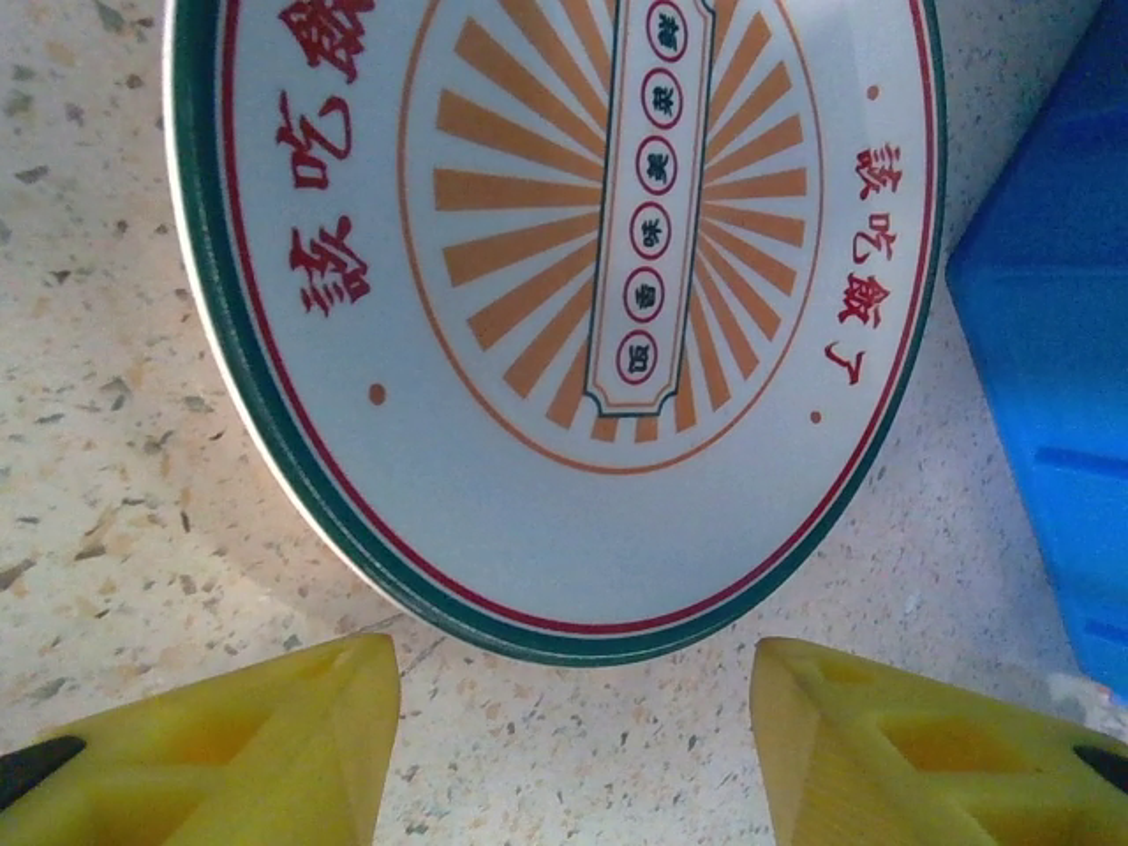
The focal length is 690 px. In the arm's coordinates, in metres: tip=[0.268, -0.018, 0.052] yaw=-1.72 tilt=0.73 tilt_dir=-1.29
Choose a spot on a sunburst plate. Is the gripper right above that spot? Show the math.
Sunburst plate: pixel (584, 302)
Going straight down, the gripper lands at: (477, 608)
Offset right in the picture ≈ 0.032 m
Offset up in the picture ≈ 0.049 m
Picture right, in the arm's axes = (cos(yaw), sin(yaw)) = (cos(-1.72), sin(-1.72)) = (-0.149, -0.989)
Picture up, in the arm's axes = (-sin(yaw), cos(yaw)) = (0.989, -0.149)
Move = offset right × picture right + offset up × picture up = 0.032 × (-0.149, -0.989) + 0.049 × (0.989, -0.149) = (0.044, -0.039) m
New position = tip + move = (0.268, -0.018) + (0.044, -0.039) = (0.312, -0.057) m
Distance to move = √(0.044² + (-0.039)²) = 0.059 m
Lined up (within 0.02 m)? 0.059 ≥ 0.02, so no
